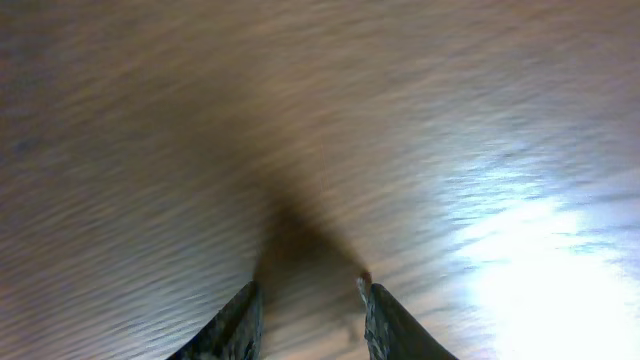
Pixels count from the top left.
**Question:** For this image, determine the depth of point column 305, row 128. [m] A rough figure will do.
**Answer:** Its depth is about 0.08 meters.

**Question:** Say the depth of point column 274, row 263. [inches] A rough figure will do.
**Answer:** Estimated at 4 inches.

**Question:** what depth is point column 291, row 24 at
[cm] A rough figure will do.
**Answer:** About 8 centimeters from the camera.

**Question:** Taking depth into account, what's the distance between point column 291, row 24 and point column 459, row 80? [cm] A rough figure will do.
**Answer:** They're about 4 centimeters apart.

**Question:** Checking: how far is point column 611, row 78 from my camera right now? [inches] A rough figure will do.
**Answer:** I'd say 3 inches.

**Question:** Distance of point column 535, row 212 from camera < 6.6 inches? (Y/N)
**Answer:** Y

